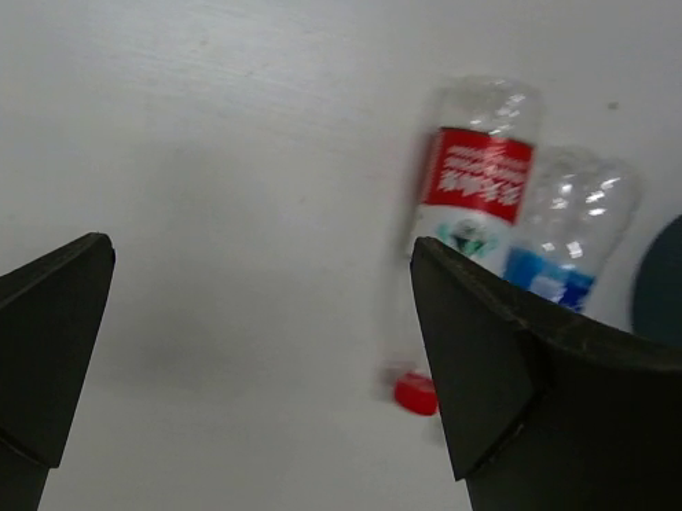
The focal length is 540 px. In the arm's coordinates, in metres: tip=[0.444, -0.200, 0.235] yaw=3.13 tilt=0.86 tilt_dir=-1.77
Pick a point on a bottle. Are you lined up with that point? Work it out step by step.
Bottle: at (583, 198)
Spot straight below the gripper: (206, 196)
Gap right in the image ≈ 0.246 m
Gap up in the image ≈ -0.001 m
Image right, in the arm's axes = (cos(yaw), sin(yaw)) = (cos(3.13), sin(3.13)) = (-1.000, 0.012)
Image up, in the arm's axes = (-sin(yaw), cos(yaw)) = (-0.012, -1.000)
Move = gap right × image right + gap up × image up = 0.246 × (-1.000, 0.012) + (-0.001) × (-0.012, -1.000) = (-0.246, 0.004) m
Goal = tip + move = (0.444, -0.200) + (-0.246, 0.004) = (0.198, -0.196) m
Distance to move = √((-0.246)² + 0.004²) = 0.246 m
Lined up (within 0.02 m)? 0.246 ≥ 0.02, so no
